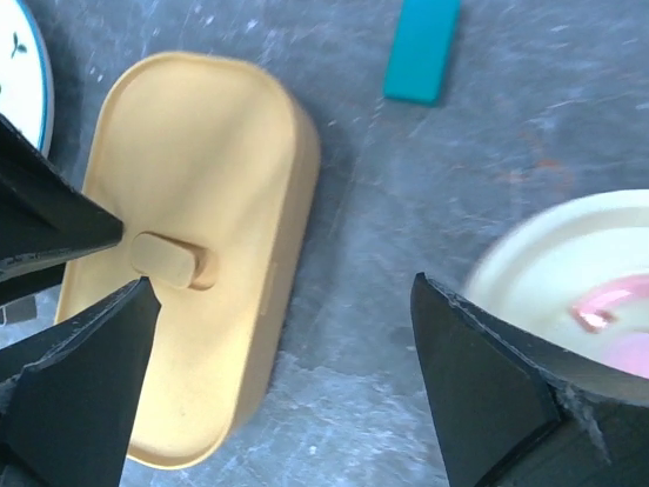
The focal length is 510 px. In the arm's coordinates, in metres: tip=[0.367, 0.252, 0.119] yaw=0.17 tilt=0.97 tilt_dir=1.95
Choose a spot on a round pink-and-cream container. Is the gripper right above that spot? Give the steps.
Round pink-and-cream container: at (637, 274)
Spot straight below the gripper: (350, 275)
Offset right in the image ~ 0.107 m
Offset up in the image ~ 0.003 m
Image right, in the arm's axes = (cos(yaw), sin(yaw)) = (cos(0.17), sin(0.17)) = (0.986, 0.169)
Image up, in the arm's axes = (-sin(yaw), cos(yaw)) = (-0.169, 0.986)
Move = offset right * image right + offset up * image up = 0.107 * (0.986, 0.169) + 0.003 * (-0.169, 0.986) = (0.105, 0.021) m
Goal = tip + move = (0.367, 0.252) + (0.105, 0.021) = (0.472, 0.273) m
Distance to move = sqrt(0.105**2 + 0.021**2) = 0.107 m
Lined up (within 0.02 m)? 0.107 >= 0.02, so no
